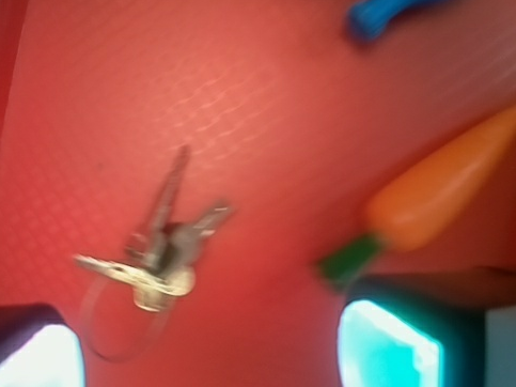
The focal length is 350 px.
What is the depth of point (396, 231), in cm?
14.4
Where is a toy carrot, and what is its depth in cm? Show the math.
Pixel: (440, 199)
Opposite edges: (408, 168), (450, 224)
Size in pixels = sqrt((450 - 408)^2 + (224 - 168)^2) = 70 px
Real size ≈ 2.9 cm
Distance = focal length * real size / size in pixels = 350 * 2.9 / 70 = 14.5 cm
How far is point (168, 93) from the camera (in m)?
0.173
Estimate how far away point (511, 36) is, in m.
0.156
